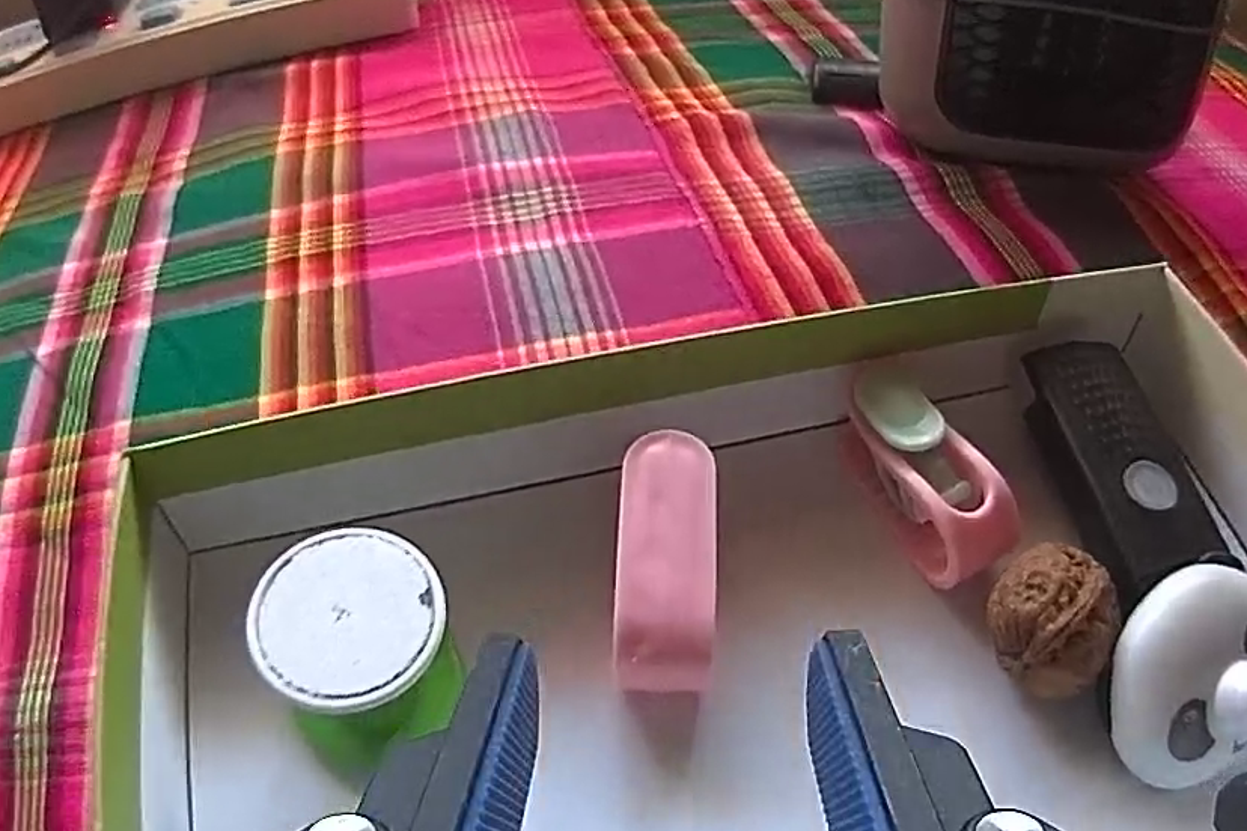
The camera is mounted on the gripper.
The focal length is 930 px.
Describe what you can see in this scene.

A shallow box with a white inside sits on a brightly coloured plaid cloth, and two gripper fingers reach into it. Inside are a green container with a white lid, two pink objects, a walnut, and some black and white items on the right. Behind the box are a dark appliance-like object and part of another box.

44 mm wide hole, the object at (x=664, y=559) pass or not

yes

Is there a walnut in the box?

Yes, there is a walnut on the right side of the box.

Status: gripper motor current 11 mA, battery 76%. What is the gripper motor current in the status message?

The gripper motor current is 11 mA.

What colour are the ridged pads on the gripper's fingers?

Dark blue

